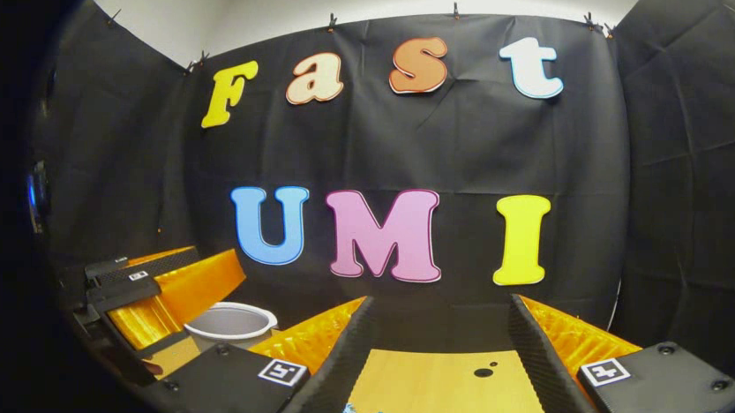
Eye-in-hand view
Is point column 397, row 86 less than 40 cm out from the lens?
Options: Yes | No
No
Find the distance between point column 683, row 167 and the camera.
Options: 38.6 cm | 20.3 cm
38.6 cm
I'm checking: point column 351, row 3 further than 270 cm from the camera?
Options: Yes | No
No
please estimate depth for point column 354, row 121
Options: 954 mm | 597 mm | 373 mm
954 mm
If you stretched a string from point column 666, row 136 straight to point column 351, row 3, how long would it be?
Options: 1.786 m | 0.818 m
1.786 m
